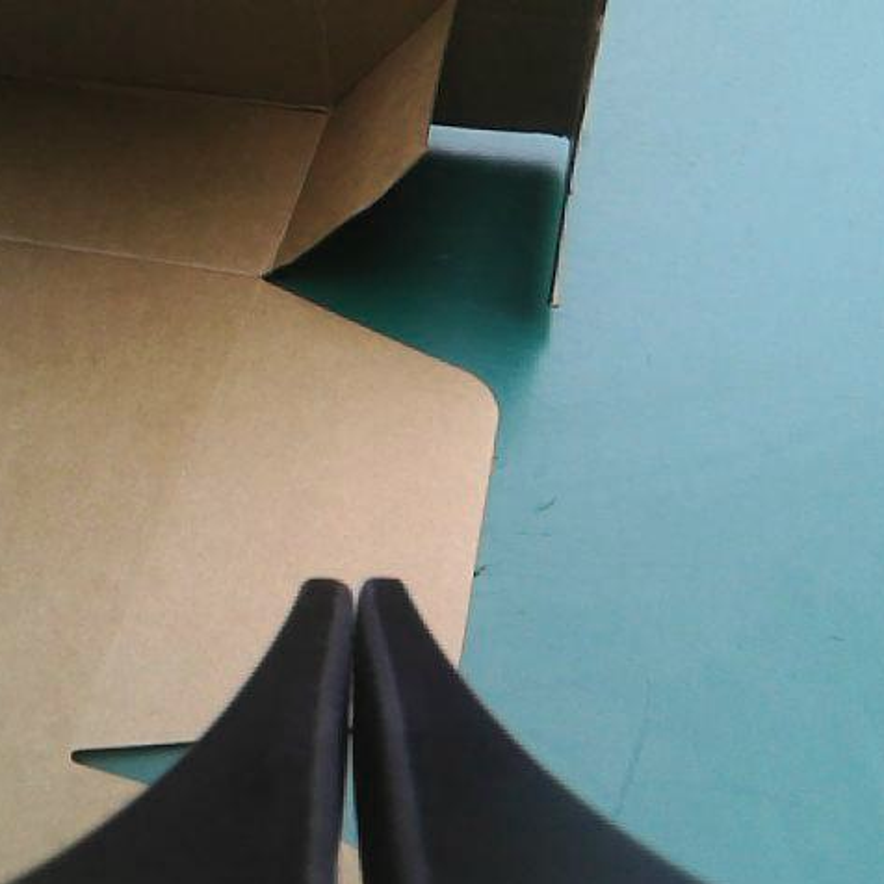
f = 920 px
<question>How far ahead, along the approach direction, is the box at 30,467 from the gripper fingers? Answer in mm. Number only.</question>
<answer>167</answer>
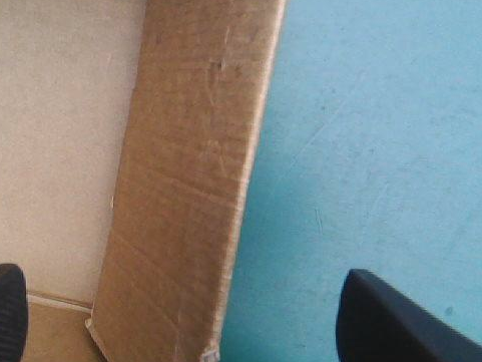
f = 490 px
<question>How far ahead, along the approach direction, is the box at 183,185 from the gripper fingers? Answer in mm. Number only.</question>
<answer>60</answer>
